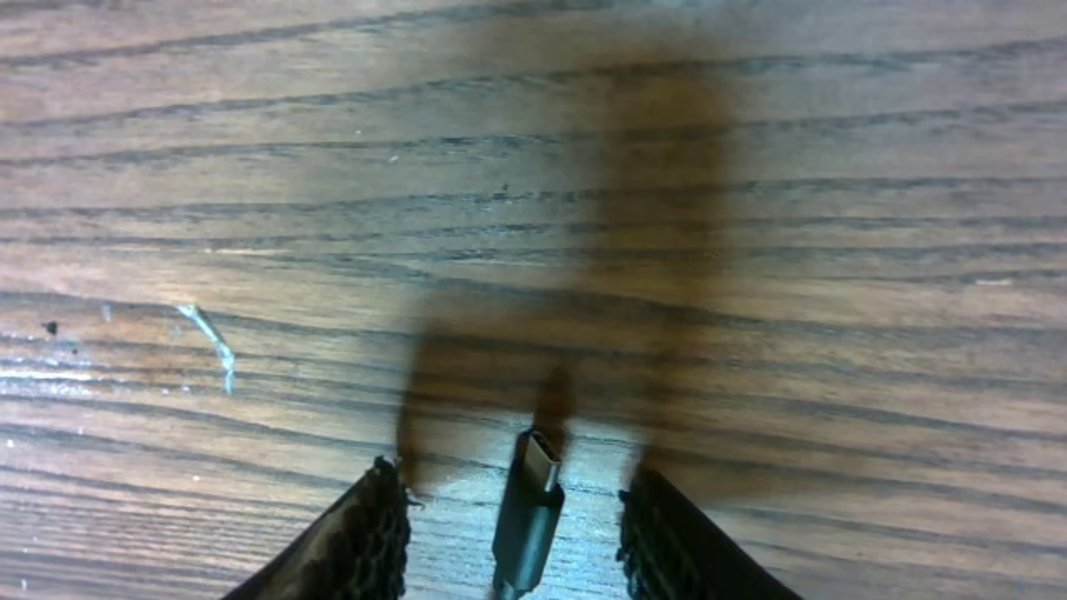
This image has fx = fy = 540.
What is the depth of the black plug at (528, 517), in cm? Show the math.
True size ≈ 1.0 cm
Edges: (501, 511), (556, 524)
Apparent size = sqrt((556 - 501)^2 + (524 - 511)^2) = 57 px
Depth = focal length * true size / apparent size = 540 * 1.0 / 57 = 9.5 cm
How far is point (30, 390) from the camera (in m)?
0.11
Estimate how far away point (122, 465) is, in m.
0.11
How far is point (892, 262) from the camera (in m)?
0.08
